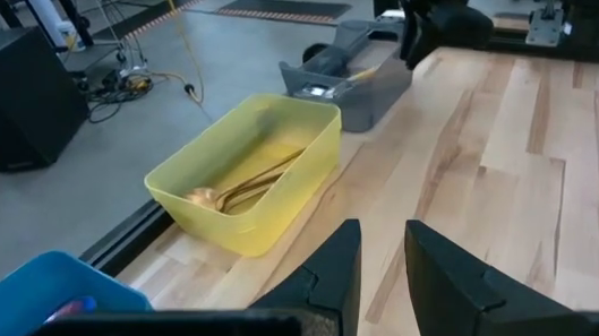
If the black case at (24,100) were knocked straight sideways toward the closer of the photo's left and right edges, which edge would it head for, left or right?
(A) right
(B) left
-> B
Suppose the image is mirrored across its horizontal midline. Is the black case at (24,100) then left or right of centre?
(A) right
(B) left
-> B
